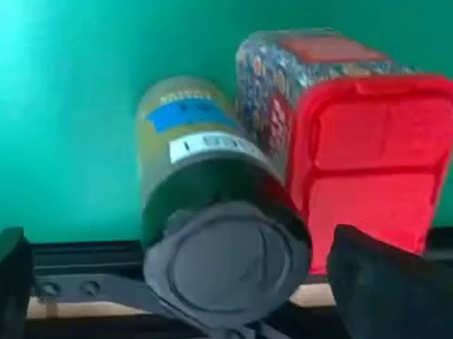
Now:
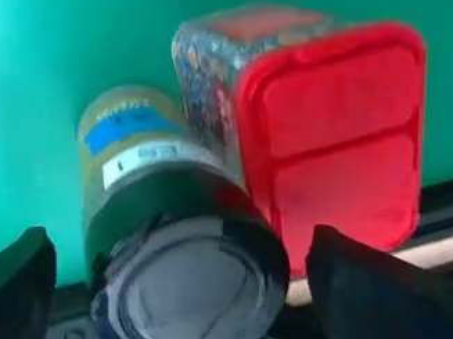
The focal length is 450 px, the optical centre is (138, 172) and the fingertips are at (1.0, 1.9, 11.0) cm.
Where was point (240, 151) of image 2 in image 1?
[288, 157]
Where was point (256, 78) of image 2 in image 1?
[319, 98]
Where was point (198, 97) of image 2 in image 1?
[252, 101]
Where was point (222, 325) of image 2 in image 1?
[244, 295]
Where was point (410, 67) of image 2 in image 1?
[450, 117]
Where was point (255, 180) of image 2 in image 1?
[297, 184]
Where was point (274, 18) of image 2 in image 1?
[340, 49]
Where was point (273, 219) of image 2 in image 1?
[305, 219]
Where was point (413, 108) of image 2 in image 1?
[443, 153]
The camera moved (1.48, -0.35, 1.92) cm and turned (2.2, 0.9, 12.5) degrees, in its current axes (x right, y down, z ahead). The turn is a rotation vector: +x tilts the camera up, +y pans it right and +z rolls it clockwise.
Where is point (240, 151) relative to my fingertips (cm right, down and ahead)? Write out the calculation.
Same point in image 1: (288, 157)
Lens distortion: small
Without the rotation = (288, 157) rotated by (-2.2, -0.9, -12.5) degrees = (275, 143)
Disparity in x = 275 - 240 = 35 px
Pixels from centre = 275 - 138 = 137 px
Depth = (focal length * move right - pixels from centre * move ahead) / disparity = (450 * 1.48 - 137 * 1.92) / 35 = (666 - 263.04) / 35 = 402.96 / 35 = 11.5 cm
Right of the camera = (x - centre x) * depth / focal length = (240 - 138) * 11.5 / 450 = 2.6 cm
Down from the camera = (y - centre y) * depth / focal length = (151 - 172) * 11.5 / 450 = -0.5 cm
Offset = (right, down, depth) - fingertips = (2.6, -0.5, 11.5) - (1.0, 1.9, 11.0) = (1.6, -2.4, 0.5) cm
Between the fingers? no
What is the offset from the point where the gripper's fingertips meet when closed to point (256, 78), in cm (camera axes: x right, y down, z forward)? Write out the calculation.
Same point in image 1: (319, 98)
Lens distortion: small
Without the rotation = (319, 98) rotated by (-2.2, -0.9, -12.5) degrees = (292, 80)
Disparity in x = 292 - 256 = 36 px
Pixels from centre = 292 - 138 = 154 px
Depth = (focal length * move right - pixels from centre * move ahead) / disparity = (450 * 1.48 - 154 * 1.92) / 36 = (666 - 295.68) / 36 = 370.32 / 36 = 10.3 cm
Right of the camera = (x - centre x) * depth / focal length = (256 - 138) * 10.3 / 450 = 2.7 cm
Down from the camera = (y - centre y) * depth / focal length = (78 - 172) * 10.3 / 450 = -2.2 cm
Offset = (right, down, depth) - fingertips = (2.7, -2.2, 10.3) - (1.0, 1.9, 11.0) = (1.7, -4.1, -0.7) cm
Between the fingers? no
